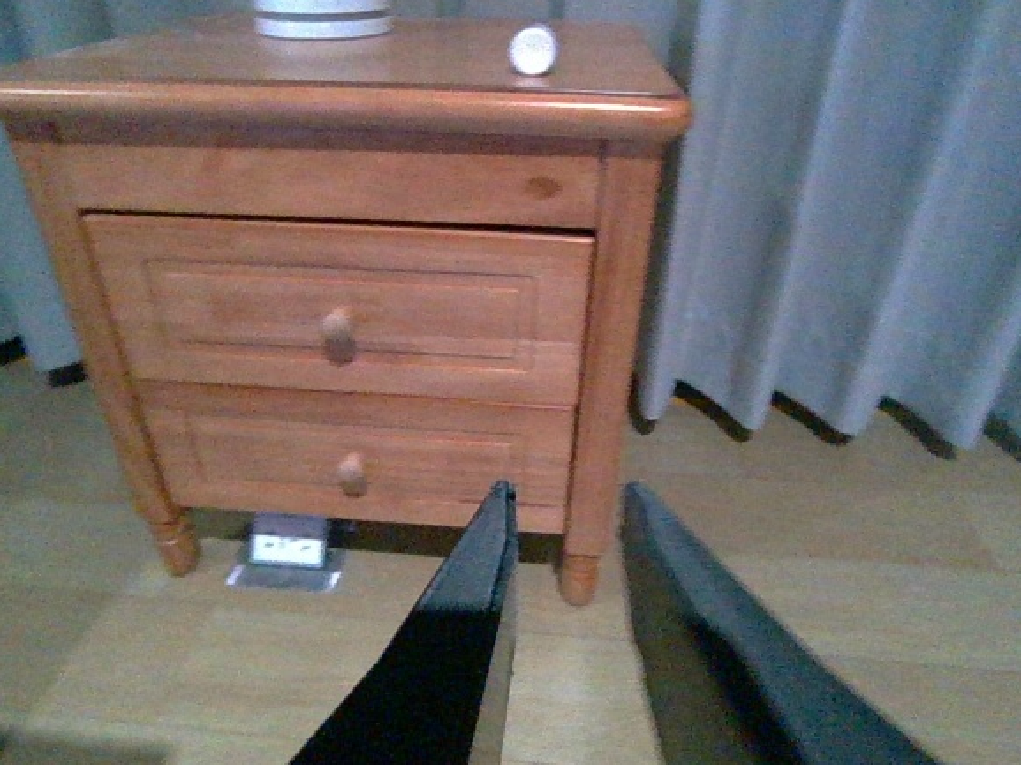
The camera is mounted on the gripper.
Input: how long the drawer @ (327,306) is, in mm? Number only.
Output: 381
